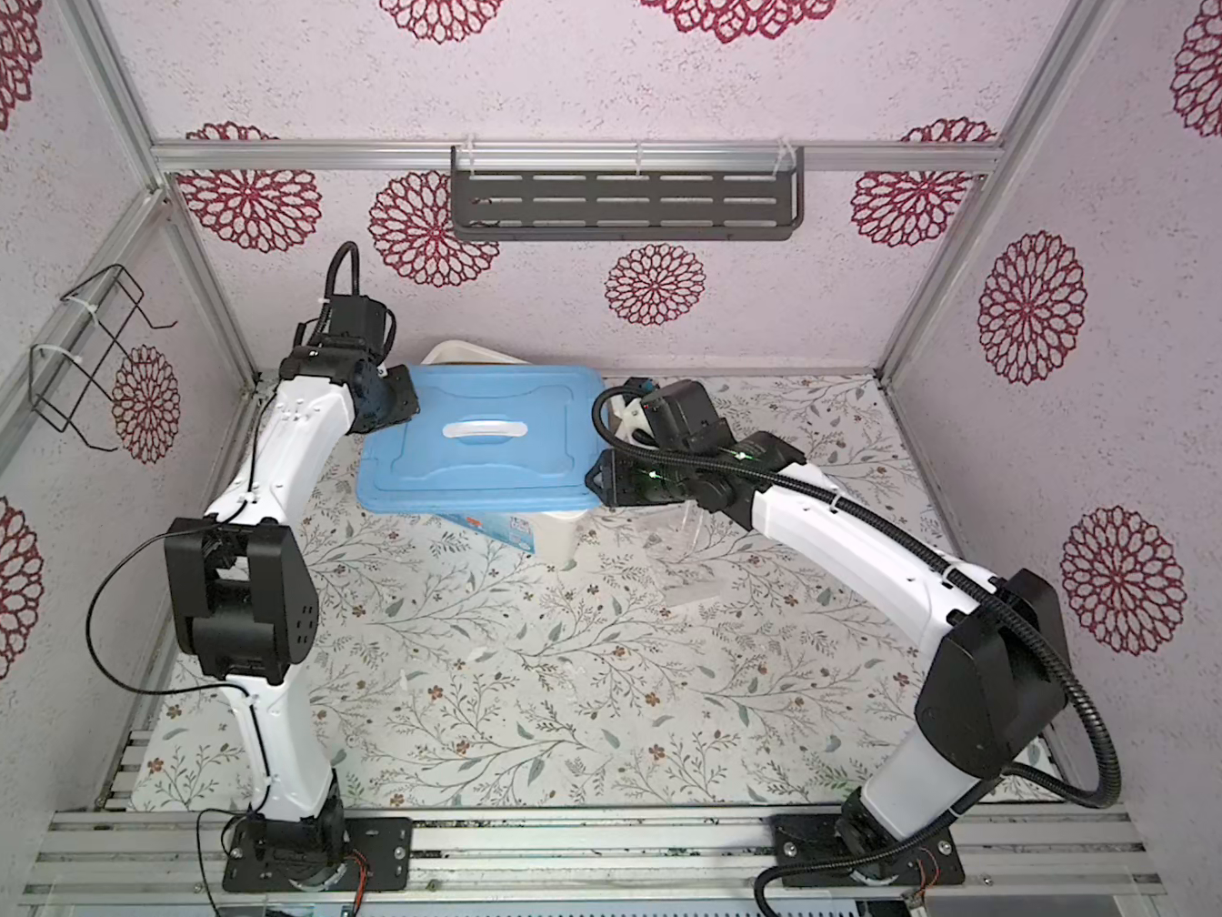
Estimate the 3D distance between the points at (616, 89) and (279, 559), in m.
0.742
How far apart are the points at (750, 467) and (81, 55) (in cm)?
92.3
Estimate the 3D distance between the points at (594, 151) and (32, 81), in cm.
66.3
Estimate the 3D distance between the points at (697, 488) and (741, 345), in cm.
70.4
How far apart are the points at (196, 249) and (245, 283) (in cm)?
9.1
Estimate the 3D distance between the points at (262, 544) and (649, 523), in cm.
65.8
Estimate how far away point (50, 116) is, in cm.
77.8
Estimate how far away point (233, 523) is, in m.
0.519
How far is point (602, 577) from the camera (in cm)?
98.1
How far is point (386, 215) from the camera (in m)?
1.038
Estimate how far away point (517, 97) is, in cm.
90.5
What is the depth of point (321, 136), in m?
0.941
